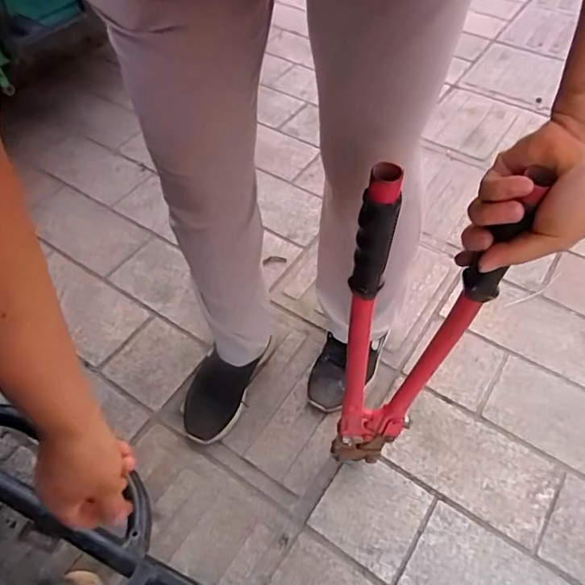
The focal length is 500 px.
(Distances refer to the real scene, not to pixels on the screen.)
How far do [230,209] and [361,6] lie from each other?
0.283 meters

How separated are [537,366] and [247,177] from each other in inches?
25.68

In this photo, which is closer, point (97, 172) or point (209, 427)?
point (209, 427)

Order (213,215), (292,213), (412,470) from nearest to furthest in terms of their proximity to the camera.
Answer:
1. (213,215)
2. (412,470)
3. (292,213)

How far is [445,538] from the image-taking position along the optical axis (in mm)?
761

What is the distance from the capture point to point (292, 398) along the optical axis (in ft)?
2.947

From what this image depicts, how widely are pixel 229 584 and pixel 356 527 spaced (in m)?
0.204

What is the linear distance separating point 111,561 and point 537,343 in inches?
31.94

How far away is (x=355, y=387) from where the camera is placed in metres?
0.596

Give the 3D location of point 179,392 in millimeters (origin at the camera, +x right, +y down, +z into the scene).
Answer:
(-205, 180, 913)

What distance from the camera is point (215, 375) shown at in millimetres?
884

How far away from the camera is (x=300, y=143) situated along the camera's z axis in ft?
4.379

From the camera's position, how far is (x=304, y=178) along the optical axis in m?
1.257

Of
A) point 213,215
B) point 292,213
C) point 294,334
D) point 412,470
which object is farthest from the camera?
point 292,213

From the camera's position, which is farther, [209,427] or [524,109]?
[524,109]

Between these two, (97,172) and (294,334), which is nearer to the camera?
(294,334)

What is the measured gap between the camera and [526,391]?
2.955 feet

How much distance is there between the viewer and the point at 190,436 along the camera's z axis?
850 mm

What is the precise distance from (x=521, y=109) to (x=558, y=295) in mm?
643

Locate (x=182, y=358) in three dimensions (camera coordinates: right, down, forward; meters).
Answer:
(-0.208, 0.124, 0.954)

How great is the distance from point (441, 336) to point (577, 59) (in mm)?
267

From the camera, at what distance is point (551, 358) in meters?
0.942

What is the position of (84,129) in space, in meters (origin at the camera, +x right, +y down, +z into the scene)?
(-0.562, -0.440, 1.359)
